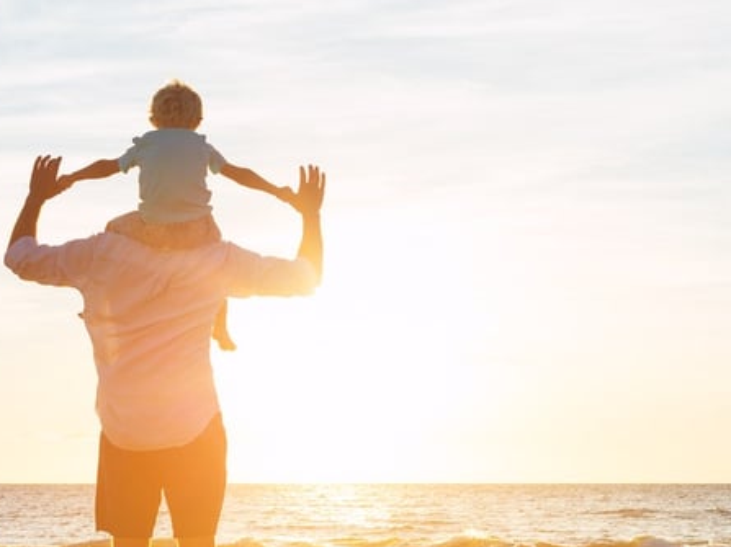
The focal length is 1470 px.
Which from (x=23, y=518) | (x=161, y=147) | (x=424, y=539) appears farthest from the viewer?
(x=23, y=518)

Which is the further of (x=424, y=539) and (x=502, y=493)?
(x=502, y=493)

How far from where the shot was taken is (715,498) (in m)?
61.4

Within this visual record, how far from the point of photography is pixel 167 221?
4254 mm

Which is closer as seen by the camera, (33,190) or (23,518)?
(33,190)

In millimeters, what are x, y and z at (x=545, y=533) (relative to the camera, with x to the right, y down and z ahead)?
(4121, 5958, 33694)

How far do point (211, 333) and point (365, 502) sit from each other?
172ft

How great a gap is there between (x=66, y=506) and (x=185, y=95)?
45.0 meters

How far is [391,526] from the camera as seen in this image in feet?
114

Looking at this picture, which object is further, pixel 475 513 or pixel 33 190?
pixel 475 513

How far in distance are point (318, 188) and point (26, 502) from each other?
51875 mm

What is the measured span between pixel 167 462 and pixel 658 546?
15927 mm

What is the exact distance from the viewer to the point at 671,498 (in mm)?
63478

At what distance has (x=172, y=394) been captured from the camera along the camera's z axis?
14.0ft

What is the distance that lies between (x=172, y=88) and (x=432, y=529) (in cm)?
3125

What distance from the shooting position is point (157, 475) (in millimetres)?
4315

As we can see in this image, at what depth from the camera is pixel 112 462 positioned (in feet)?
14.2

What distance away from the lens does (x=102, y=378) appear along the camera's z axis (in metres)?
4.32

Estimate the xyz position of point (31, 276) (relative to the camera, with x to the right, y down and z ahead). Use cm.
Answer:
(-97, 1, 428)

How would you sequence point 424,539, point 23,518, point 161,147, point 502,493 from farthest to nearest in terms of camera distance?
point 502,493 > point 23,518 > point 424,539 > point 161,147

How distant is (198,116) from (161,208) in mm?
306

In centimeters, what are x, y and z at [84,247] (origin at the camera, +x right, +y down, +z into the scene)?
(-81, -8, 426)

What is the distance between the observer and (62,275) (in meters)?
4.27
